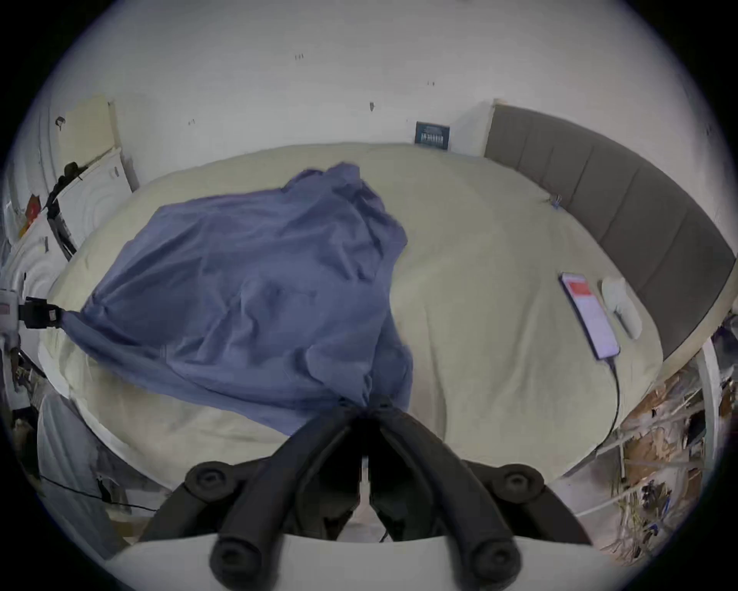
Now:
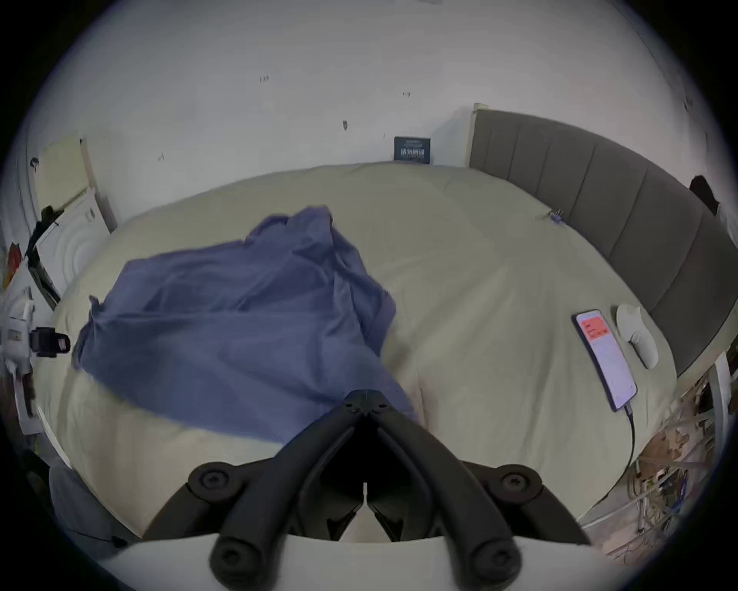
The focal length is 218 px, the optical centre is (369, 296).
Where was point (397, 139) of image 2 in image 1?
[418, 124]
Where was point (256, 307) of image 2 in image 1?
[299, 229]
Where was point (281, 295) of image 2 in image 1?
[321, 221]
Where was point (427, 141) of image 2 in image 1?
[446, 129]
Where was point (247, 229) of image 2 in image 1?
[284, 180]
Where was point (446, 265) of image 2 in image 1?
[451, 219]
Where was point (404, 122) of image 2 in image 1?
[426, 110]
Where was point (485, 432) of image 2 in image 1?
[477, 330]
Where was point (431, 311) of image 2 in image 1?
[437, 246]
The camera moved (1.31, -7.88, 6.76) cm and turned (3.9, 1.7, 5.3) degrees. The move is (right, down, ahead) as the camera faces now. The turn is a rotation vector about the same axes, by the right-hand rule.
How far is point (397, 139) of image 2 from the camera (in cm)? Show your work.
Same point in image 1: (418, 124)
Lens distortion: too large to triangulate
Estimated depth: about 82.7 cm
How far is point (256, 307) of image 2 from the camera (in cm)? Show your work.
Same point in image 1: (299, 229)
Lens distortion: too large to triangulate
Estimated depth: about 22.9 cm
